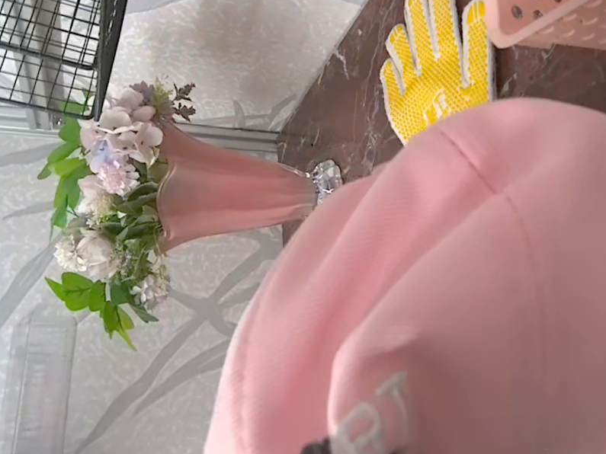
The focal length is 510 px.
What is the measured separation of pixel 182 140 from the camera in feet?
1.93

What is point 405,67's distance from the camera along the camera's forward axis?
493 mm

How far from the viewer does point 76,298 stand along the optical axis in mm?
615

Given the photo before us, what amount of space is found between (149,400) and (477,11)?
2.336 ft

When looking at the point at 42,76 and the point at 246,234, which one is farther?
the point at 246,234

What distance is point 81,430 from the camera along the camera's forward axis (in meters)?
0.81

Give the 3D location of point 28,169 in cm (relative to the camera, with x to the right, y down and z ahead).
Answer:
(-44.0, -9.2, 86.7)

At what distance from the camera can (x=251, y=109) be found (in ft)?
2.97

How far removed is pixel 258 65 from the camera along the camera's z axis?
78.1 centimetres

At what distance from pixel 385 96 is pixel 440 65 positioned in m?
0.09

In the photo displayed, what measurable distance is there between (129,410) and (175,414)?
6.8cm

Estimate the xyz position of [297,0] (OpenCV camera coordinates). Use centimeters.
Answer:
(-0.5, -27.7, 64.8)

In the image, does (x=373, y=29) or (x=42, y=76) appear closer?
(x=373, y=29)

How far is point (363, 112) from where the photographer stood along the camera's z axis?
24.09 inches

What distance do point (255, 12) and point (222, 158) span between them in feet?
0.66

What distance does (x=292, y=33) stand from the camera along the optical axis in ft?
2.34
